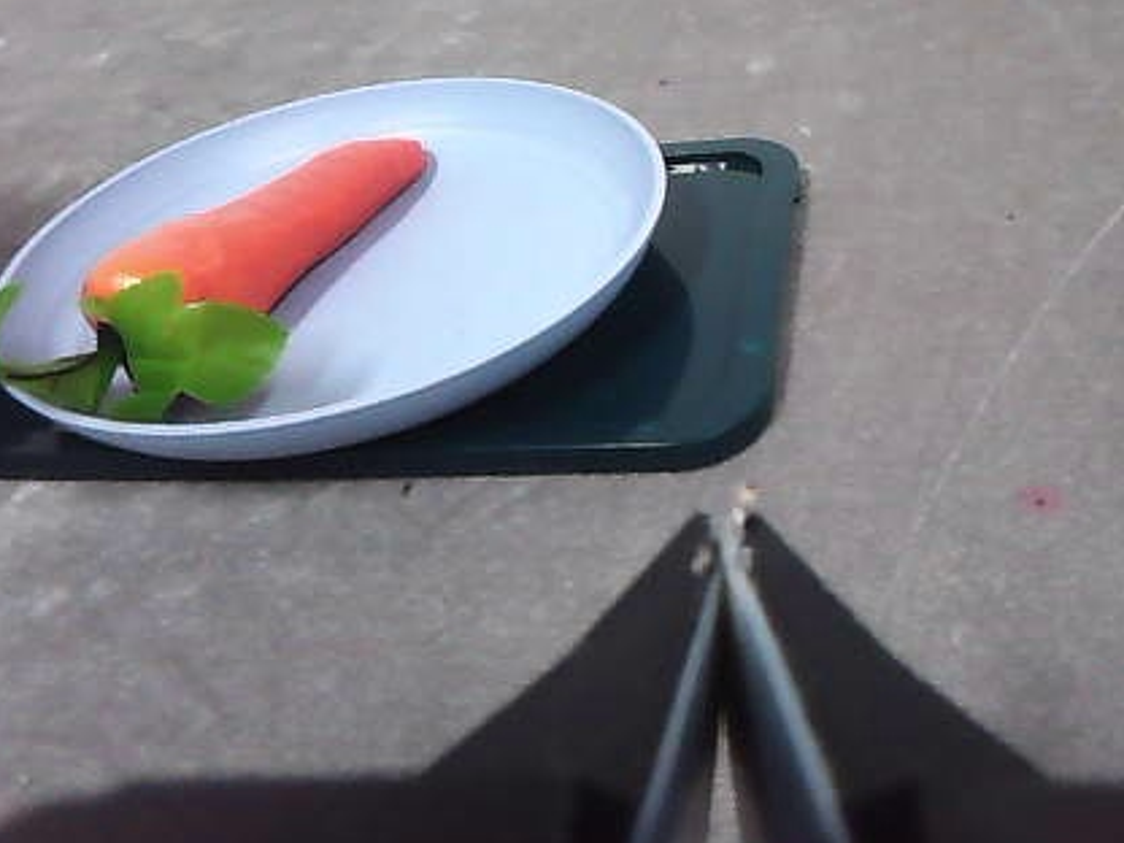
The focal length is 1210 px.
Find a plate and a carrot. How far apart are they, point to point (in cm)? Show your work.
Plate: at (525, 225), depth ≈ 39.7 cm
Carrot: at (236, 252), depth ≈ 34.5 cm
Offset across the image ≈ 7.4 cm
Depth offset = 39.7 - 34.5 = 5.2 cm
Straight-line distance = sqrt(offset across the image^2 + depth offset^2) = sqrt(7.4^2 + 5.2^2) = 9.0 cm
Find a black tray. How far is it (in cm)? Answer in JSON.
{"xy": [663, 387], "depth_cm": 33.1}
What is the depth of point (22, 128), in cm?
54.5
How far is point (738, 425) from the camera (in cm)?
31.3
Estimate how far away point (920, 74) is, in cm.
47.9
